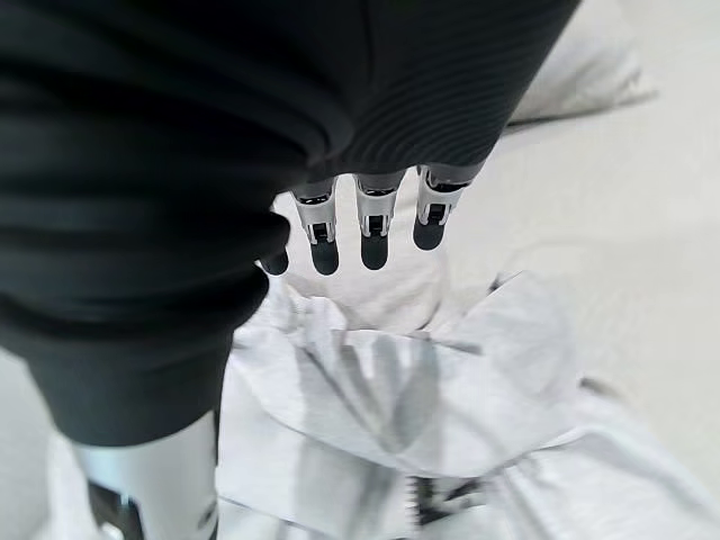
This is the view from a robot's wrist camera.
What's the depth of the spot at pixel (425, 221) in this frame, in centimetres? It's 15.0 cm away.
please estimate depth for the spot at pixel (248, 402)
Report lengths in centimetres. 28.5 cm from the camera.
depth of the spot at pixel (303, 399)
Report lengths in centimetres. It's 26.5 cm away.
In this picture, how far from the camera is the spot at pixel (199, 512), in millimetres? I'd estimate 89 mm.
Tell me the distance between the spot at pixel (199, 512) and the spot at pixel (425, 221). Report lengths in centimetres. I get 12.6 cm.
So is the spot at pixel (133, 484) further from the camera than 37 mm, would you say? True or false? true
